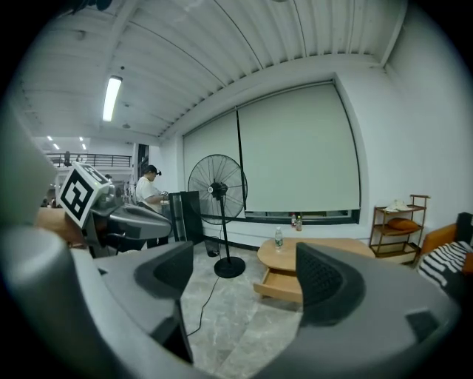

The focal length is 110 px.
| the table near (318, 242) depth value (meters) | 0.93 |
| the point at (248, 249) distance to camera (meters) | 1.75 |
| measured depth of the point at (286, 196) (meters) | 1.59 |
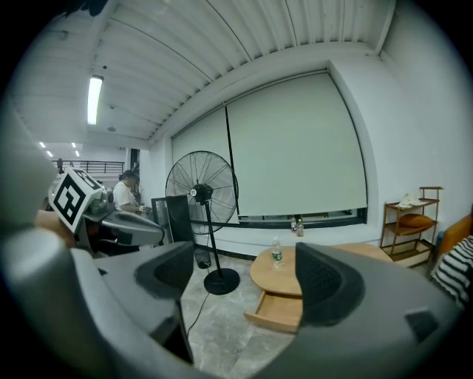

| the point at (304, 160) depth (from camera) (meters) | 1.25 |
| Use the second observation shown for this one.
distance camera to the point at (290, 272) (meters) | 0.59 |
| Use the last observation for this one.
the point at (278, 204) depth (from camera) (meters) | 1.43 |
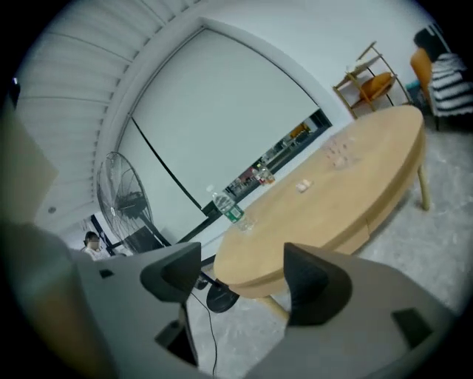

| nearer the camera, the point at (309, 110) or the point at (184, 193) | point at (309, 110) |
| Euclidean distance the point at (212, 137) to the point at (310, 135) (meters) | 1.11 |
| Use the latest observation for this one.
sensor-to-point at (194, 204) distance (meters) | 1.37 |
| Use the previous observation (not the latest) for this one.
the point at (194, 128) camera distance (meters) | 2.16 |
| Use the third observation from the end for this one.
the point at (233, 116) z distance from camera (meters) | 1.98 |
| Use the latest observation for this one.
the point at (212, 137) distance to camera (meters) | 1.11 |
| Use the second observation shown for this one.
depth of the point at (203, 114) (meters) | 2.02 |
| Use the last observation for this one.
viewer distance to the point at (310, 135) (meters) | 1.09 |
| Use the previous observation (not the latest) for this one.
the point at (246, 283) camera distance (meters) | 1.02 |
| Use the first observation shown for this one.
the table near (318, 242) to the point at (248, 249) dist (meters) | 1.15 |
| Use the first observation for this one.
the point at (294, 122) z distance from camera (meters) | 1.45 |
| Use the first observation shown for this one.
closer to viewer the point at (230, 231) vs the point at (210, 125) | point at (230, 231) |
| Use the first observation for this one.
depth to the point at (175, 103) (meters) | 1.95 |
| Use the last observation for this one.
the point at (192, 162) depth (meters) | 1.22 |
